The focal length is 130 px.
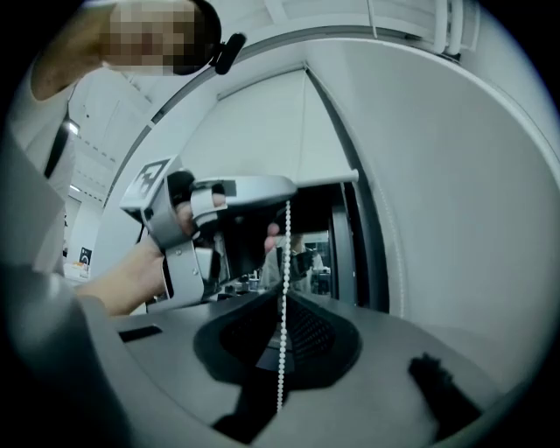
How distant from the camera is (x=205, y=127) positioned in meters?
0.607

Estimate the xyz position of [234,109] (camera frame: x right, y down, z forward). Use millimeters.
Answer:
(-252, -620, 565)

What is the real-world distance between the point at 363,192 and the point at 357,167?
66 mm

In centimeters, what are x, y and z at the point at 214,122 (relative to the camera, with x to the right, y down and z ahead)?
(-37.1, -56.9, 58.6)

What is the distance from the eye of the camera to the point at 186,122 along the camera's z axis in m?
0.590

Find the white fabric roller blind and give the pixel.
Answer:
[263,131]

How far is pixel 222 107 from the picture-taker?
68.8 cm

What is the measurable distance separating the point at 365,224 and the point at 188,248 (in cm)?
25.5

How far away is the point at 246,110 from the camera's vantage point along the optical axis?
503 mm

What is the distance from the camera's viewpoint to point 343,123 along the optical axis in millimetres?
310

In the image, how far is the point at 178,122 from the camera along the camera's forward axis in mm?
540

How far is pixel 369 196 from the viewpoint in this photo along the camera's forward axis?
223 mm

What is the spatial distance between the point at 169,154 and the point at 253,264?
771mm

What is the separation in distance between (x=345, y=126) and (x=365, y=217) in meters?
0.280

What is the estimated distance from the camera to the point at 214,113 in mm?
681
